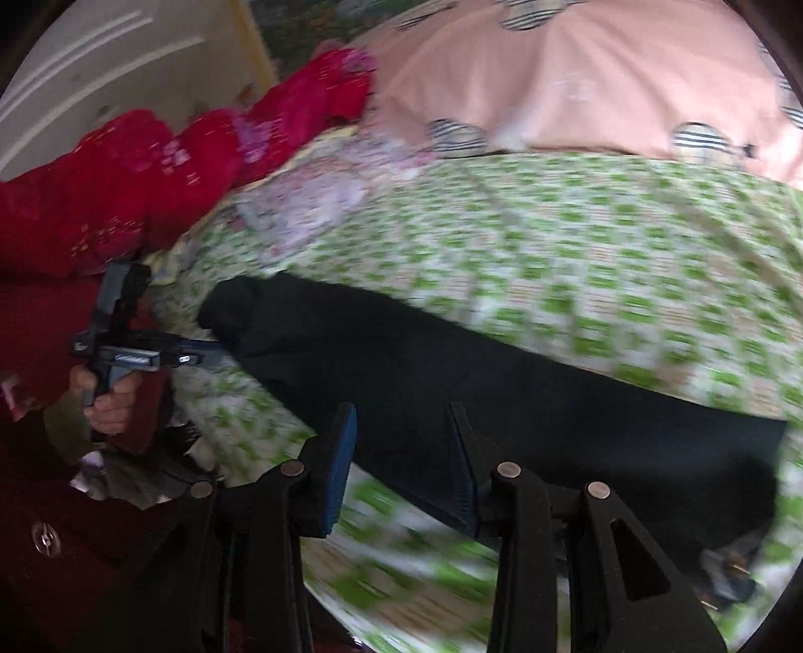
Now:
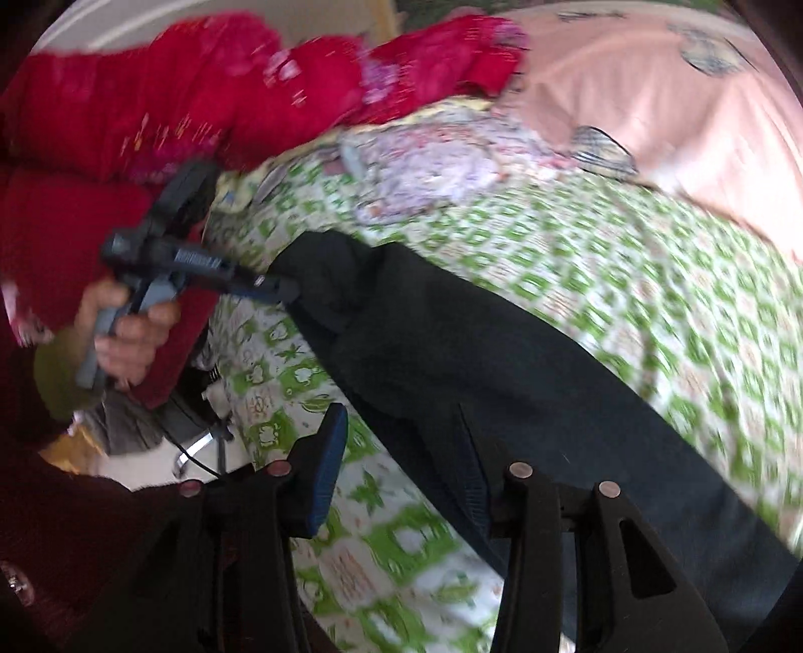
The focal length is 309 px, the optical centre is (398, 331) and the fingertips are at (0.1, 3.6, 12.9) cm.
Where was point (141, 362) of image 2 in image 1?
[120, 420]
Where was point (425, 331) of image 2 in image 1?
[312, 336]
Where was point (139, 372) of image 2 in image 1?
[121, 426]
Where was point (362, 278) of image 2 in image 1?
[258, 305]
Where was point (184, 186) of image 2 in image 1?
[112, 285]
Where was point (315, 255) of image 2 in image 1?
[225, 300]
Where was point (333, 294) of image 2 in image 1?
[241, 326]
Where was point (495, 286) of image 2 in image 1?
[355, 280]
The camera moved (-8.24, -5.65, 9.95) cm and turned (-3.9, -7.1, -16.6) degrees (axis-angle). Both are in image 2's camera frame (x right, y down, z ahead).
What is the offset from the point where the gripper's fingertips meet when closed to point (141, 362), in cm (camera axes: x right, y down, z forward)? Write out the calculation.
Match in image 1: (120, 420)
Lens distortion: too large to triangulate
Estimated depth: about 19.7 cm
Right of the camera: about -22.2 cm
Down from the camera: about 2.7 cm
Offset = (right, down, depth) - fingertips = (-22.2, 2.7, 19.7) - (0.1, 3.6, 12.9) = (-22.3, -0.9, 6.8) cm
Would closing now pinch that exact spot? no
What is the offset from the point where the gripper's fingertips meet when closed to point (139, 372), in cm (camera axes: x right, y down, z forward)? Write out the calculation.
Match in image 1: (121, 426)
Lens distortion: too large to triangulate
Estimated depth: about 20.1 cm
Right of the camera: about -23.0 cm
Down from the camera: about 3.7 cm
Offset = (right, down, depth) - fingertips = (-23.0, 3.7, 20.1) - (0.1, 3.6, 12.9) = (-23.1, 0.1, 7.2) cm
Would closing now pinch that exact spot? no
